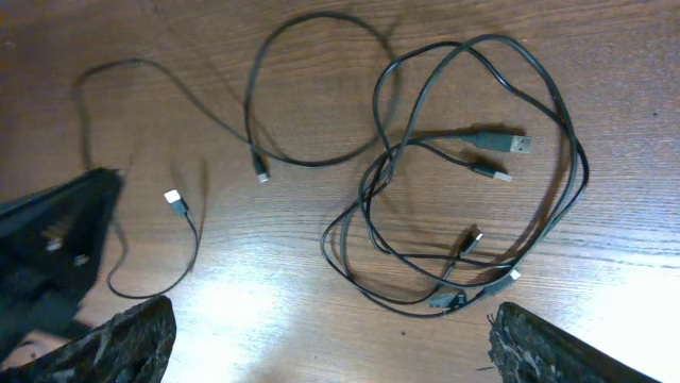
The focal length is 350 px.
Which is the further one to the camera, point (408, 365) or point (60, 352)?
point (408, 365)

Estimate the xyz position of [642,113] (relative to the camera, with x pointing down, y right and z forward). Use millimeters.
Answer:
(-52, 207, 231)

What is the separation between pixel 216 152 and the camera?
0.36 m

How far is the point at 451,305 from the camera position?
0.32 metres

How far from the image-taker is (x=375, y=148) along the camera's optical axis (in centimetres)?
30.3

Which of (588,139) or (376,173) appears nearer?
(588,139)

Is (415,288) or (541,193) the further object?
(415,288)

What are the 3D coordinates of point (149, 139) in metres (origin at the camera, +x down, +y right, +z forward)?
(-0.058, -0.215, 0.393)

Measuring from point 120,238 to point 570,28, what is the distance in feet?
1.76

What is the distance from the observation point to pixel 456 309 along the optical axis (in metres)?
0.32

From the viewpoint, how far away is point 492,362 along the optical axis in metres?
0.32

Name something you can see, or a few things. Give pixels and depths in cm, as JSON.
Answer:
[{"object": "white plug", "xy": [173, 199], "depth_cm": 40.3}]

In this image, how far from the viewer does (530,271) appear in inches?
11.31

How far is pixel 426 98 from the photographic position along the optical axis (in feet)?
0.91

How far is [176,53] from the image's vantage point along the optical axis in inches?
13.68

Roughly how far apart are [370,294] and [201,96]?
264mm

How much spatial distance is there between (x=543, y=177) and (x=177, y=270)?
41.9 centimetres

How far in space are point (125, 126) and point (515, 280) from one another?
1.447 ft
